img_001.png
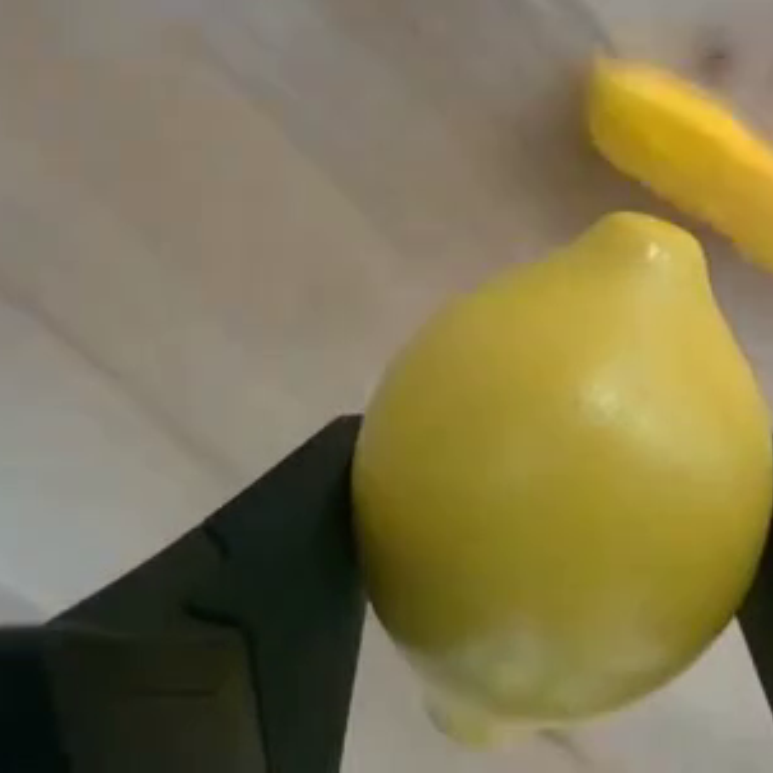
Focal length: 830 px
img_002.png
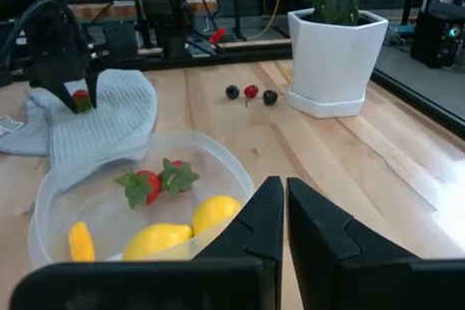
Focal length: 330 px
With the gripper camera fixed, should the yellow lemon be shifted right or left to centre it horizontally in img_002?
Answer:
right
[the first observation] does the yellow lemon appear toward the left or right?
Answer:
right
